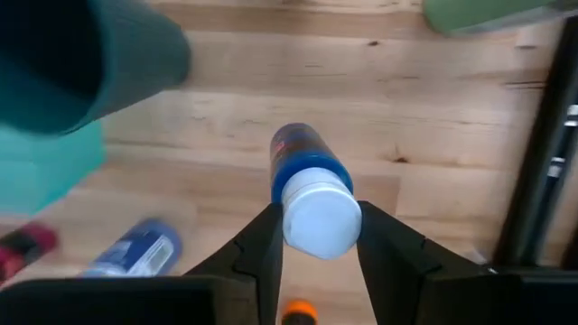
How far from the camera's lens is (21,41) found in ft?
0.507

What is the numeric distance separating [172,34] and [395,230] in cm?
18.2

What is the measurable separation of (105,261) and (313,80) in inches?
8.23

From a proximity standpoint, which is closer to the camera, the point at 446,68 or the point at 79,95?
the point at 79,95

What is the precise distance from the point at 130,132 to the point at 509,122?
29.9 centimetres

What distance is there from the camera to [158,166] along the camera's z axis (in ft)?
0.822

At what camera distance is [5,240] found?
254mm

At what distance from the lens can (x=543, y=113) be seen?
0.210m

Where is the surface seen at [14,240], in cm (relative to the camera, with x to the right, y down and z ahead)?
(-24.7, 6.8, 25.6)

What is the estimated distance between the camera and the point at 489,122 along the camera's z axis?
21.8 cm

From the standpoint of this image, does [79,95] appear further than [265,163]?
No

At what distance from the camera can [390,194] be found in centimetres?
24.2

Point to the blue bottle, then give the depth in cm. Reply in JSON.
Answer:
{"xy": [302, 171], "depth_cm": 10.7}

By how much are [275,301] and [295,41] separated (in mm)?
181

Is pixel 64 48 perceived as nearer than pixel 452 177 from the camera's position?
Yes

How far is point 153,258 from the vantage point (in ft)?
0.759

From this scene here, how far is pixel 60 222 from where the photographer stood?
10.92 inches

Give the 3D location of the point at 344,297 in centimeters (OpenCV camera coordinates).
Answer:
(4.8, 12.7, 27.7)
